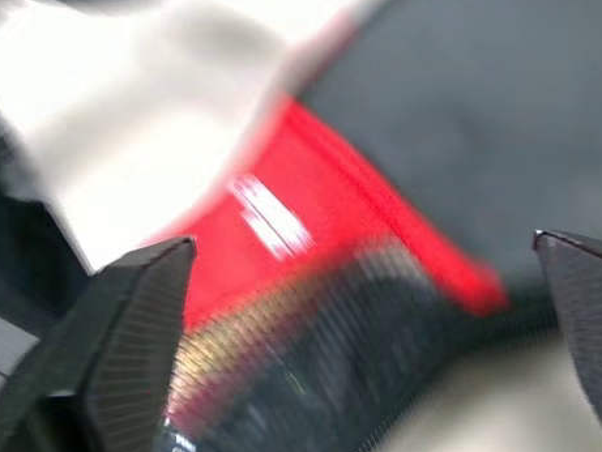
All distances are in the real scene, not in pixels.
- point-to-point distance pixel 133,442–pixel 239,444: 10.2 cm
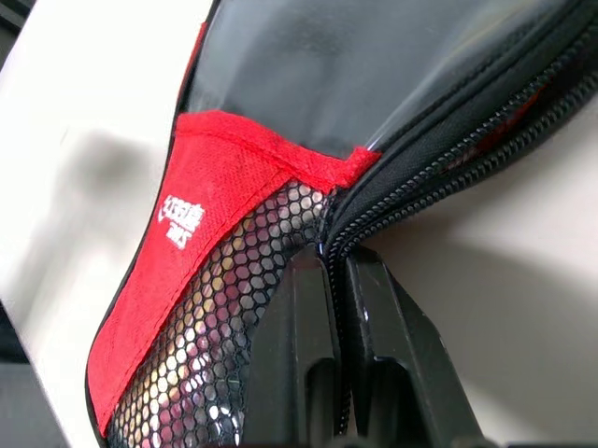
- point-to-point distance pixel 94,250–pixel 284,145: 17.1 cm
